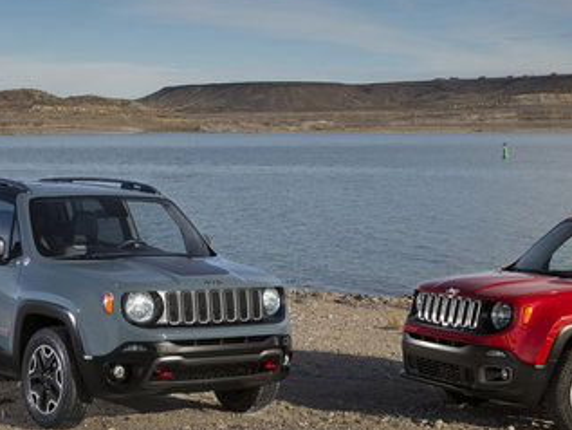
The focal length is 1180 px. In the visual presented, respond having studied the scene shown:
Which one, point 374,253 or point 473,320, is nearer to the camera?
point 473,320

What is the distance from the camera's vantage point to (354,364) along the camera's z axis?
42.9 ft

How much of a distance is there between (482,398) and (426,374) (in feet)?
1.74

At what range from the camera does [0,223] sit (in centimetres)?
999

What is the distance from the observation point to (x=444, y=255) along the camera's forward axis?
107ft

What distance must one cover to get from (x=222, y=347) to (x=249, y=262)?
22.7 meters

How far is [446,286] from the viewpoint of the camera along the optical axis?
970 centimetres

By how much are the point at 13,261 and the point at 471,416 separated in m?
4.01

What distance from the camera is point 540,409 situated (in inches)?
361

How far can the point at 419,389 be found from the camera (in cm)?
1153

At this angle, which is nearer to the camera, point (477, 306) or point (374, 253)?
point (477, 306)

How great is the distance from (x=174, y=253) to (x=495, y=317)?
270cm

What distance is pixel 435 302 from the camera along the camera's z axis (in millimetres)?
9780

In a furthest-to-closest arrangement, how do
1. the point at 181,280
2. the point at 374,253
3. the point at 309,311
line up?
the point at 374,253 > the point at 309,311 > the point at 181,280

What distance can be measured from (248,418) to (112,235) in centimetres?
188

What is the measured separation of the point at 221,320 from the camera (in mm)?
9033

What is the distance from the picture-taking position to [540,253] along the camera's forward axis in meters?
10.2

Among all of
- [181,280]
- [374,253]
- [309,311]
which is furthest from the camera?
[374,253]

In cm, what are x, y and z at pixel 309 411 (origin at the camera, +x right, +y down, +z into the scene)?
(20, 170, 1024)

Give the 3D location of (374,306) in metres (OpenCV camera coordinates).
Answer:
(1.57, 1.62, 20.98)

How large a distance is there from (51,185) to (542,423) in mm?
4590

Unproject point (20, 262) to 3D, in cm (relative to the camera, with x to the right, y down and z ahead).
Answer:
(-208, 38, 949)

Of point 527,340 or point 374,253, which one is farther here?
point 374,253
